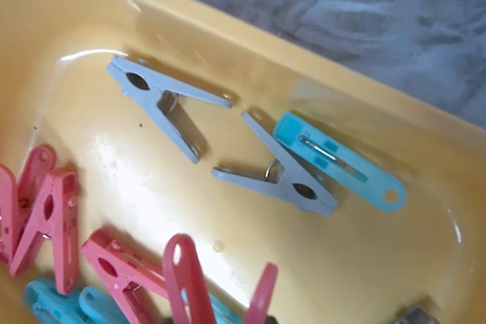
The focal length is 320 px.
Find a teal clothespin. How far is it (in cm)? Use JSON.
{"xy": [376, 185], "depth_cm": 13.0}
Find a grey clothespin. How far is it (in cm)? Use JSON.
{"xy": [149, 87], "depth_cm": 14.4}
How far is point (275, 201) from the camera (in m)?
0.15
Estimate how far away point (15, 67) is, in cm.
13.8
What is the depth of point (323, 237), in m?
0.15
